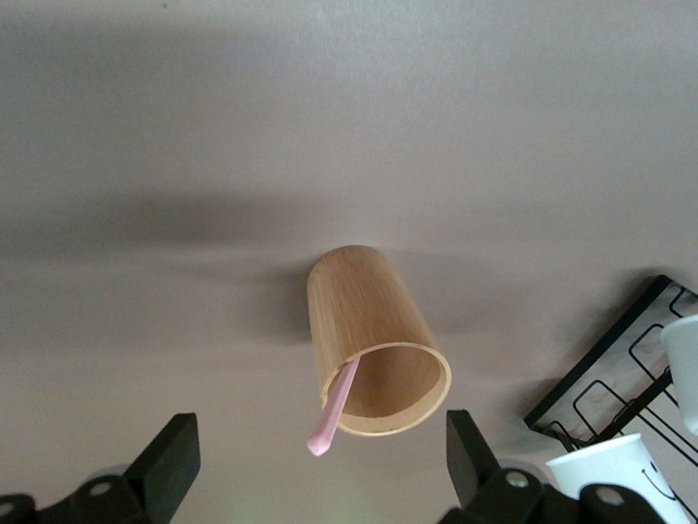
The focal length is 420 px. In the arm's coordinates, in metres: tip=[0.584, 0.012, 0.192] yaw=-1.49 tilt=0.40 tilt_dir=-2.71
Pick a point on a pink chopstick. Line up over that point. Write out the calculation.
Pink chopstick: at (334, 418)
Going straight down, the gripper lands at: (298, 226)
Gap right in the image ≈ 0.005 m
Gap up in the image ≈ -0.022 m
Image right, in the arm's axes = (cos(yaw), sin(yaw)) = (cos(-1.49), sin(-1.49)) = (0.081, -0.997)
Image up, in the arm's axes = (-sin(yaw), cos(yaw)) = (0.997, 0.081)
Move = gap right × image right + gap up × image up = 0.005 × (0.081, -0.997) + (-0.022) × (0.997, 0.081) = (-0.022, -0.007) m
Target = tip + move = (0.584, 0.012) + (-0.022, -0.007) = (0.562, 0.005) m
Length of the move = √((-0.022)² + (-0.007)²) = 0.023 m
Lined up before the move (within 0.02 m)? 0.023 ≥ 0.02, so no
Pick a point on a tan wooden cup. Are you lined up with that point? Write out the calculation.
Tan wooden cup: at (370, 328)
Going straight down, the gripper lands at: (298, 226)
Gap right in the image ≈ 0.037 m
Gap up in the image ≈ -0.028 m
Image right, in the arm's axes = (cos(yaw), sin(yaw)) = (cos(-1.49), sin(-1.49)) = (0.081, -0.997)
Image up, in the arm's axes = (-sin(yaw), cos(yaw)) = (0.997, 0.081)
Move = gap right × image right + gap up × image up = 0.037 × (0.081, -0.997) + (-0.028) × (0.997, 0.081) = (-0.025, -0.039) m
Target = tip + move = (0.584, 0.012) + (-0.025, -0.039) = (0.559, -0.027) m
Length of the move = √((-0.025)² + (-0.039)²) = 0.046 m
Lined up (within 0.02 m)? 0.046 ≥ 0.02, so no
